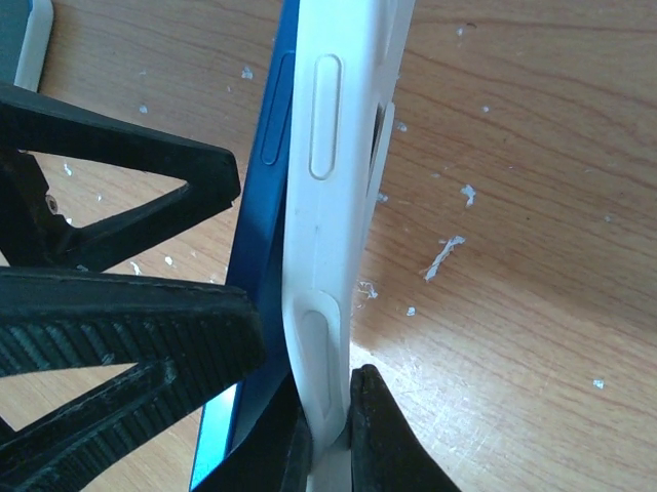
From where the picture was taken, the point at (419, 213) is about 0.150 meters away.
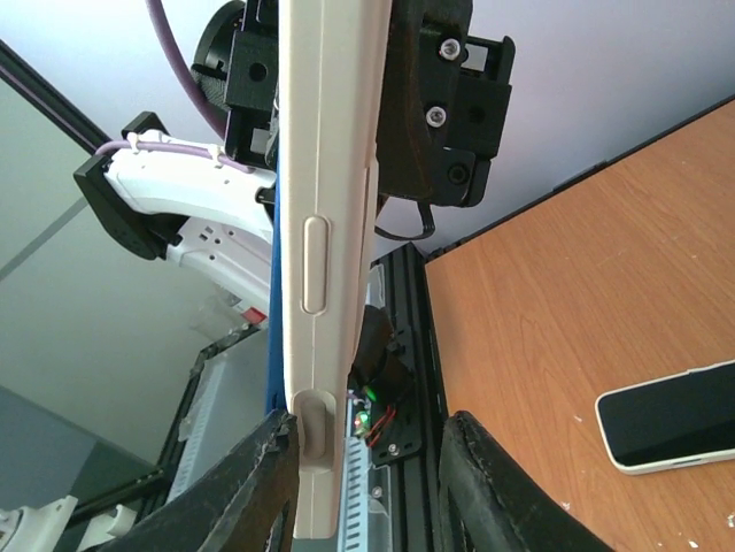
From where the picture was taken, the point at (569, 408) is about 0.444 meters away.
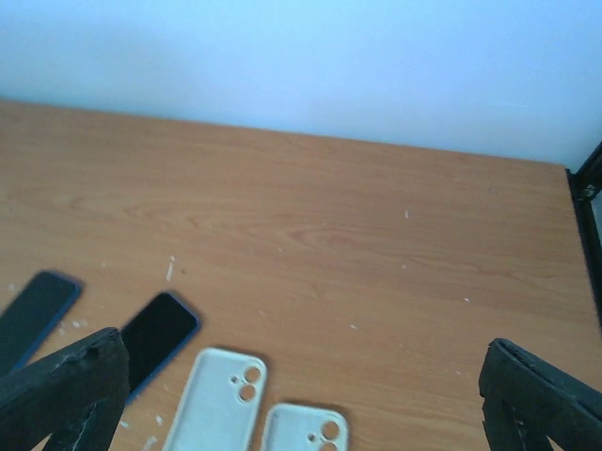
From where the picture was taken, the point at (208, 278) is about 0.447 meters away.
